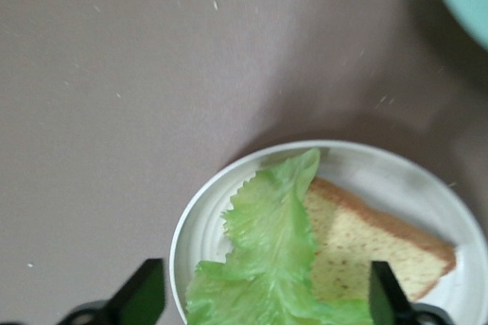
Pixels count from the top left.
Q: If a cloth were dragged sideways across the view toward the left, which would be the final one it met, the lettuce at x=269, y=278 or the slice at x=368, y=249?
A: the lettuce
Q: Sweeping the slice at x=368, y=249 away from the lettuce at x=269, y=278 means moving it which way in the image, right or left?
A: right
